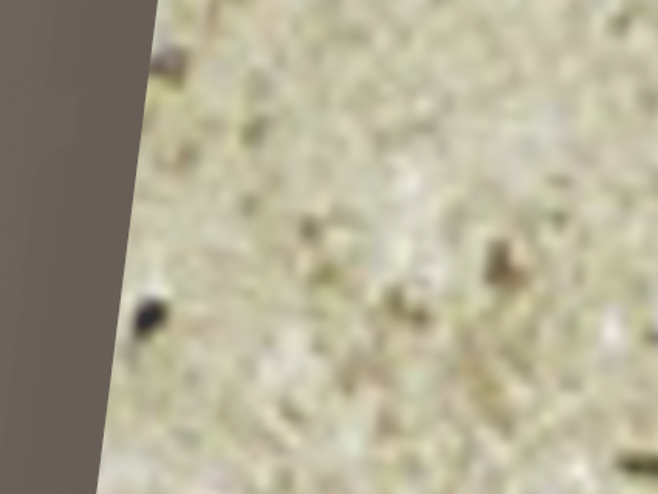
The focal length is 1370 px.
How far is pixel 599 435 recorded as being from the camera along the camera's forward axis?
9.5 inches

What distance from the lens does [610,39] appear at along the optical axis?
0.78 feet

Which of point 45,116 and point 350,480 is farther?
point 45,116

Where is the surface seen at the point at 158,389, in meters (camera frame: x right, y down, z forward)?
(-0.03, 0.03, 0.25)

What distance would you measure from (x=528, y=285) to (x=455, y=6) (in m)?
0.05

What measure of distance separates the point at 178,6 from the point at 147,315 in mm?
57

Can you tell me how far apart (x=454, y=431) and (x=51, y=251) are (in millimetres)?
131

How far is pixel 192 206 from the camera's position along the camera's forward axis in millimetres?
252

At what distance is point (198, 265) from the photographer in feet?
0.83

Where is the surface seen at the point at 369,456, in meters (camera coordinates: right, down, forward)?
(0.01, 0.04, 0.25)

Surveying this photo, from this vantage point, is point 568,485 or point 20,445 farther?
point 20,445

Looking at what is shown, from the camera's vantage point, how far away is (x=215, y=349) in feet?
0.83

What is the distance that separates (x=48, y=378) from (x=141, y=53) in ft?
0.27

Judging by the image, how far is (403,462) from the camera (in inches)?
9.8

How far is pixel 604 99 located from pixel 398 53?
0.04 metres

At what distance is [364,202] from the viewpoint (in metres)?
0.25

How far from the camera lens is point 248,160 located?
9.8 inches

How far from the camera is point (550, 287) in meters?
0.24

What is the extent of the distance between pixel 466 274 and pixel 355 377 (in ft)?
0.09

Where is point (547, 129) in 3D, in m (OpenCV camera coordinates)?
(0.04, -0.02, 0.24)
